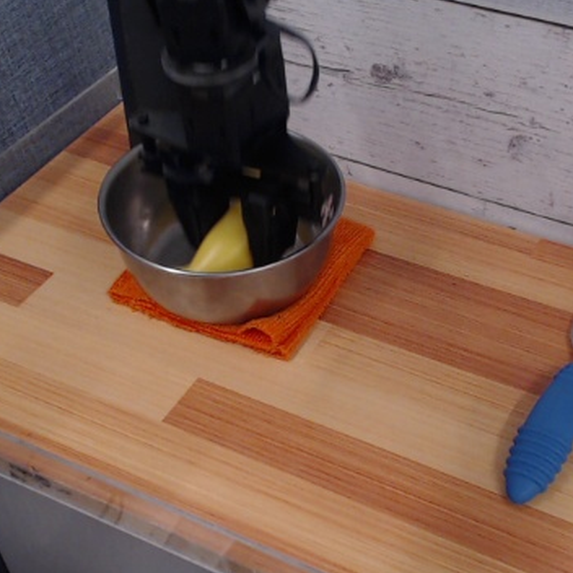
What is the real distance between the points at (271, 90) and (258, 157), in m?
0.032
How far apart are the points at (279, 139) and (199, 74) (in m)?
0.055
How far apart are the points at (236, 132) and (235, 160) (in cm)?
1.4
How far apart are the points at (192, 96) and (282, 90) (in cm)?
4.8
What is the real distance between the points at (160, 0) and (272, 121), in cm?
8.1
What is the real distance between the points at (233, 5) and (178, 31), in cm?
2.4
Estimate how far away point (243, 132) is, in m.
0.430
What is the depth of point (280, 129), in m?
0.447
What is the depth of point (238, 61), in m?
0.403
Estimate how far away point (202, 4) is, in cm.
38.4
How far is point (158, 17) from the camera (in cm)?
40.4
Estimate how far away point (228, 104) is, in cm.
41.4
